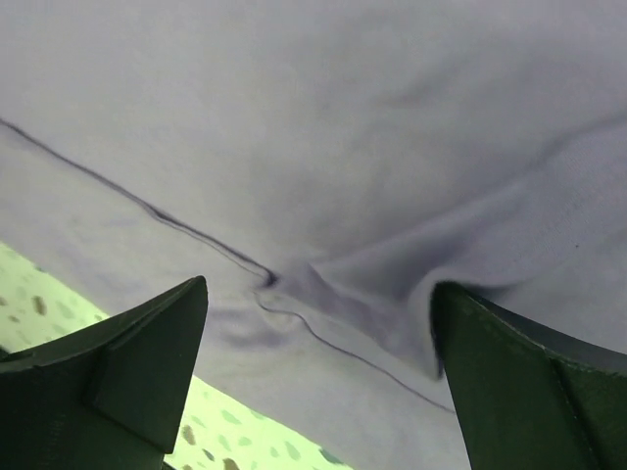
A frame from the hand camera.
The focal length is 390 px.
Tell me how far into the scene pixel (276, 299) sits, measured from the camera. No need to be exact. About 8 inches.
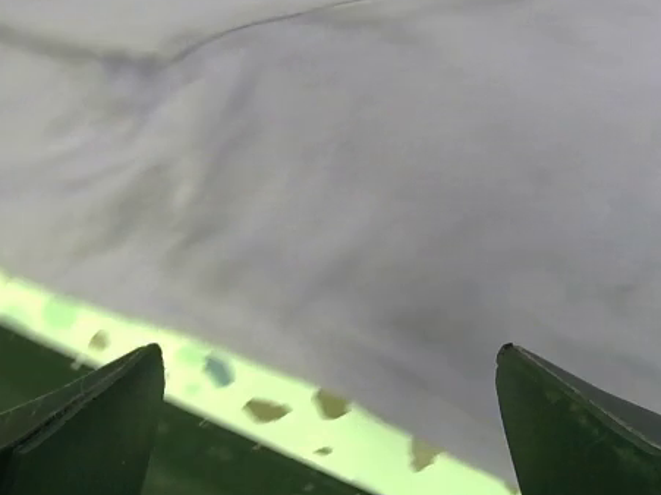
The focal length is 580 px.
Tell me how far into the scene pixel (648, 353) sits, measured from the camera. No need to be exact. About 7 inches.
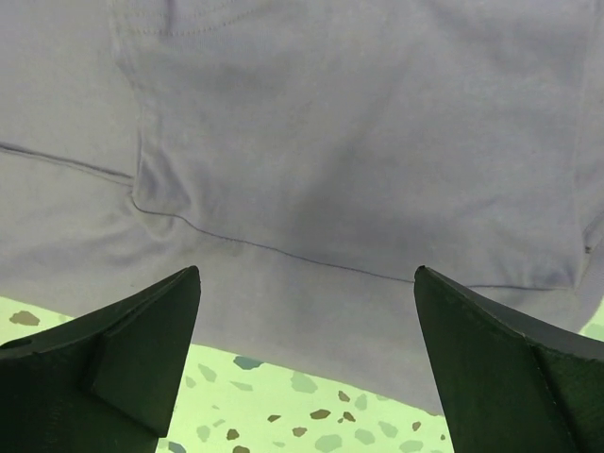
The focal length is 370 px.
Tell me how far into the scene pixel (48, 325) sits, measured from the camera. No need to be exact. About 9 inches.
